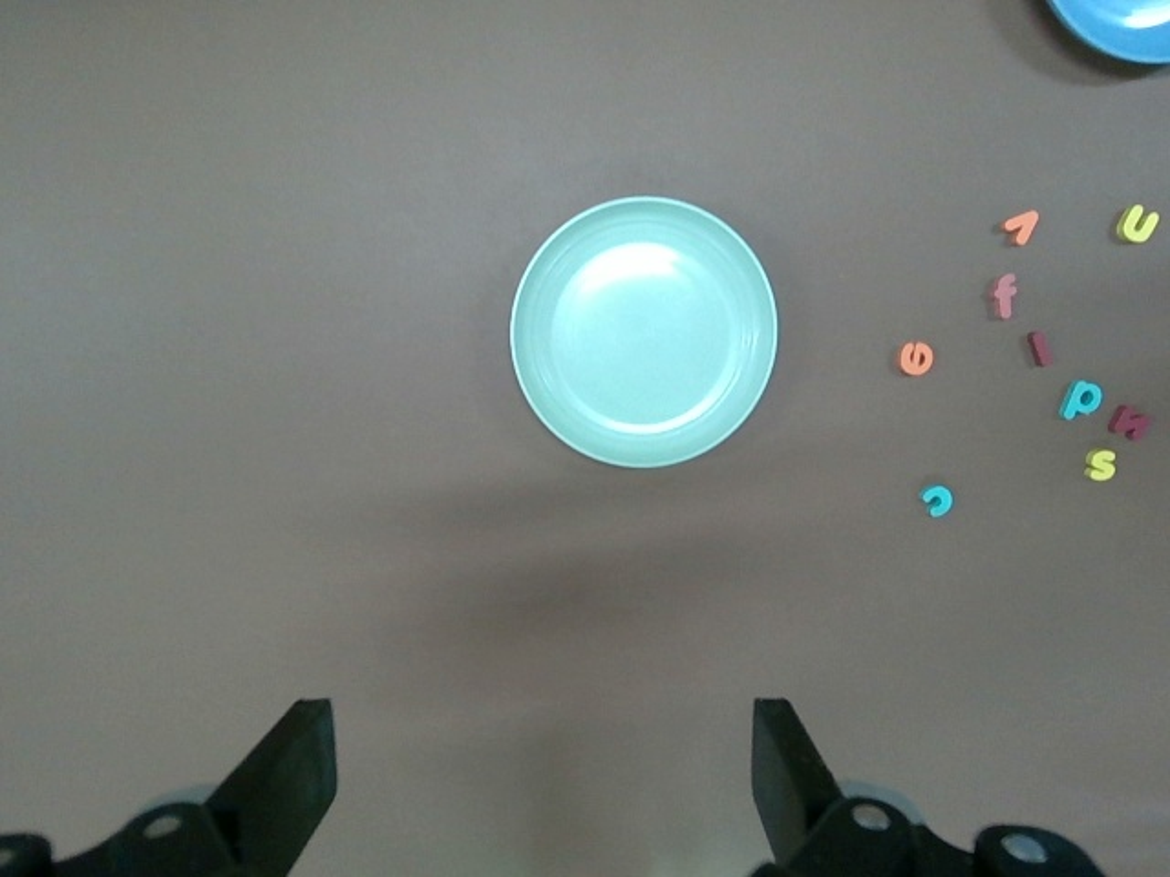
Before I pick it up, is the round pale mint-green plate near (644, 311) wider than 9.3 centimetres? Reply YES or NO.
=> YES
